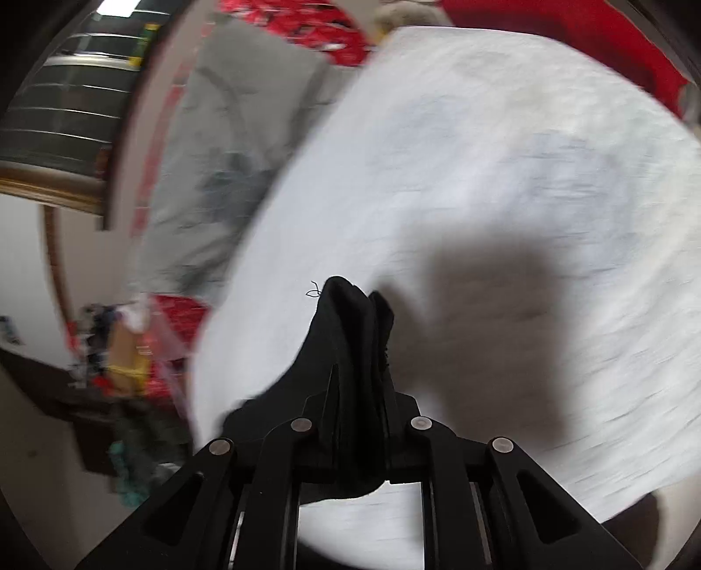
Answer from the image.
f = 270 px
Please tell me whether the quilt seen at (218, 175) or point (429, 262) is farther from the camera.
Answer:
The quilt seen at (218, 175), I'd say.
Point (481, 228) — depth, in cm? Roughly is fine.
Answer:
Approximately 15cm.
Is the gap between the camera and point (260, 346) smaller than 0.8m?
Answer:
Yep.
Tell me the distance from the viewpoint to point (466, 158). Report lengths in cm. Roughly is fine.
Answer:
Maybe 16cm.
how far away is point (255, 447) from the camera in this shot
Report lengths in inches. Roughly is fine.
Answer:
3in, roughly.
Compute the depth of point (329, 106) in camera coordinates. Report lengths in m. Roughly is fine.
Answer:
0.36m from the camera.
